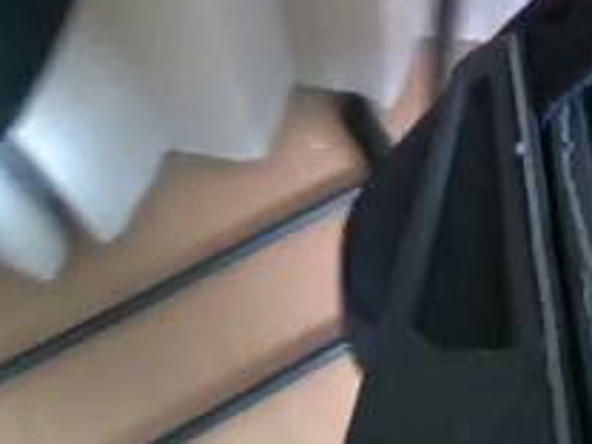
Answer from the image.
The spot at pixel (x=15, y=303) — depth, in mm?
1207 mm
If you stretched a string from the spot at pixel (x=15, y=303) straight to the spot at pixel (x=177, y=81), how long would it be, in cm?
36.0 cm
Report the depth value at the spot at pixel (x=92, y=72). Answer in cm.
97.0 cm
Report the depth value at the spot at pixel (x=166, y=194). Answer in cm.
124.1 cm
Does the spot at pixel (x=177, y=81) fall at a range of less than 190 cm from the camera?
yes
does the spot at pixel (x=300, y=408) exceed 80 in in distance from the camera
no
